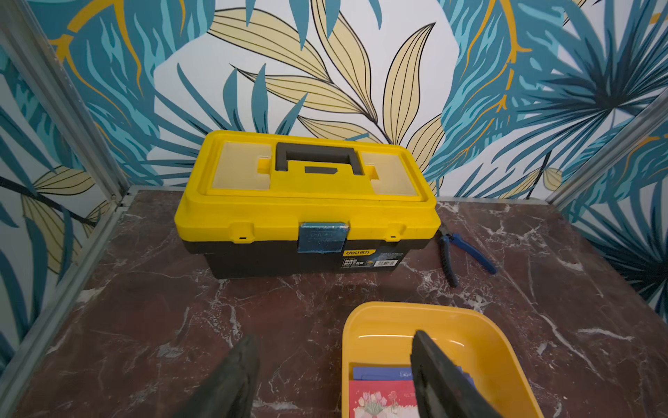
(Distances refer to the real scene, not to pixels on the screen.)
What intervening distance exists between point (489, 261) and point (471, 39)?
0.407 meters

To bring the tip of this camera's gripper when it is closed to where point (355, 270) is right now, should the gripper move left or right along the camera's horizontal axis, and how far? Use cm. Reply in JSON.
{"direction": "right", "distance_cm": 4.0}

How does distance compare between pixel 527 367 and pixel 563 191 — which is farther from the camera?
pixel 563 191

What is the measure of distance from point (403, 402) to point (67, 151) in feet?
2.131

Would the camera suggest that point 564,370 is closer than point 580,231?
Yes

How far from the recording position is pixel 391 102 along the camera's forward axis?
0.468m

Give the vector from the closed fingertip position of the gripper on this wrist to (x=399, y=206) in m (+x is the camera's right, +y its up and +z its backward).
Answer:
(0.090, 0.053, -0.226)

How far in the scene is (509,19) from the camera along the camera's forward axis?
0.398 meters

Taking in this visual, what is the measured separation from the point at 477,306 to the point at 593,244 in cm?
53.3

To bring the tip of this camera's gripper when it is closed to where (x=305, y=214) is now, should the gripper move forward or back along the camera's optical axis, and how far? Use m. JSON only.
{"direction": "forward", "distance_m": 0.204}

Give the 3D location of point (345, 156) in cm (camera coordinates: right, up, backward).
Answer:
(1.9, 7.7, -37.5)

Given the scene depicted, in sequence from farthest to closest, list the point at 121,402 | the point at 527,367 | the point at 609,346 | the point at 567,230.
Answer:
the point at 567,230 → the point at 609,346 → the point at 527,367 → the point at 121,402

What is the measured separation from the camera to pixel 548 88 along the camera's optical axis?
0.497 metres

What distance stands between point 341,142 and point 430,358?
1.147 ft

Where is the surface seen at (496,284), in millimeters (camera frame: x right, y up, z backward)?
(343, -150, -490)

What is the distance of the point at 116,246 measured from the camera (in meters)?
0.395

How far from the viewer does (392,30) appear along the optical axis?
1.257 ft

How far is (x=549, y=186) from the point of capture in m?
0.721

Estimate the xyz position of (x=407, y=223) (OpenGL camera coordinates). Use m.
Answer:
(0.106, -0.020, -0.334)

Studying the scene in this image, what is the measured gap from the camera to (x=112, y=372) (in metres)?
0.293

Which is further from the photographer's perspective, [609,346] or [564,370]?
[609,346]

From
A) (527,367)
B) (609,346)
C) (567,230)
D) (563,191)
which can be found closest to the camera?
(527,367)

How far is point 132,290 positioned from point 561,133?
958 mm

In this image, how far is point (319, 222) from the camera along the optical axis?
0.304 m

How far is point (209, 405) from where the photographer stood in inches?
2.42

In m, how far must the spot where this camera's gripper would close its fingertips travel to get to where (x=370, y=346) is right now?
0.308

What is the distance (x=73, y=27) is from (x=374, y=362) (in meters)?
0.614
